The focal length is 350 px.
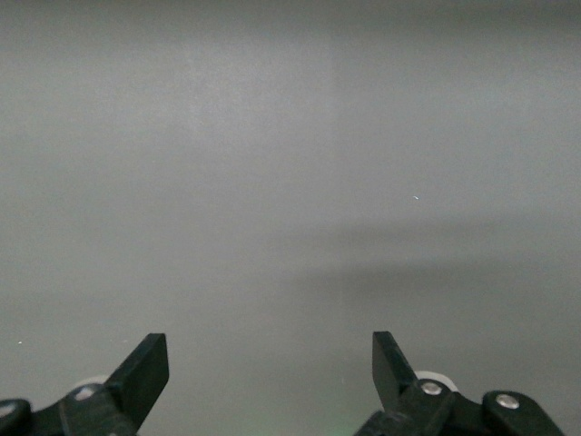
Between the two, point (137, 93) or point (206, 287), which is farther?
point (206, 287)

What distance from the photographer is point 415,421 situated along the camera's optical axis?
8.8 cm

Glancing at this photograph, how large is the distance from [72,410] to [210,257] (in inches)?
19.11

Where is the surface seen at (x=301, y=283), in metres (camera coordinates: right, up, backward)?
(0.014, -0.103, -0.584)

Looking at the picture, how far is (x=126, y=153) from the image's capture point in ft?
1.790

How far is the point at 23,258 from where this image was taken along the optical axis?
0.582 meters

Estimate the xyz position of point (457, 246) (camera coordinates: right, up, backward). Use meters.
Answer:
(0.267, -0.040, -0.568)

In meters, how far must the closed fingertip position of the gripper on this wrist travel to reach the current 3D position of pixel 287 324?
0.449

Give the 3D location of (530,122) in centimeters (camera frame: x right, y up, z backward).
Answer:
(35.9, 15.1, -52.8)

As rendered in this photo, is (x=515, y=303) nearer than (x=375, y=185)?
No

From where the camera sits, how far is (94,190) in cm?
55.8

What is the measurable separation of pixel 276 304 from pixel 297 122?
0.298 m

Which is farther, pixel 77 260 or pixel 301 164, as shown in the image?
pixel 77 260

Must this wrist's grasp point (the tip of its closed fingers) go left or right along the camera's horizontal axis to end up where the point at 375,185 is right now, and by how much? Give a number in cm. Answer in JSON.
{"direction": "right", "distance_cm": 13.8}

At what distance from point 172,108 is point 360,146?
29.3cm

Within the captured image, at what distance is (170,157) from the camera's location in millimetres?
546

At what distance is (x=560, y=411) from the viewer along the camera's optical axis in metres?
0.625

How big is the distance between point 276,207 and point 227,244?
0.332 ft

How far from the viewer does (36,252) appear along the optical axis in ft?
1.903

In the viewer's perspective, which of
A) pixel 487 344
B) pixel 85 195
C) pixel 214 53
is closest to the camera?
pixel 214 53

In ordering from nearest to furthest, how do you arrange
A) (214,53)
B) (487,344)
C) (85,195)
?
(214,53) → (85,195) → (487,344)

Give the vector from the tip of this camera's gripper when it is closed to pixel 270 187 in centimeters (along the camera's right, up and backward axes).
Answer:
(-2.5, 11.6, -38.9)

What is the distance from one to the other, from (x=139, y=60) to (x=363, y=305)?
0.519 meters

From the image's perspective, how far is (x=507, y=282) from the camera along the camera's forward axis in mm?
578

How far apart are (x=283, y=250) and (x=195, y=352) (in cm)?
24.3

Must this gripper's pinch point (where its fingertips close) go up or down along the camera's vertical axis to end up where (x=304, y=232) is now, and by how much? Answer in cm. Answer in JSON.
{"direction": "up", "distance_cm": 4.4}

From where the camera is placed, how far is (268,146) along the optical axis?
1.774 feet
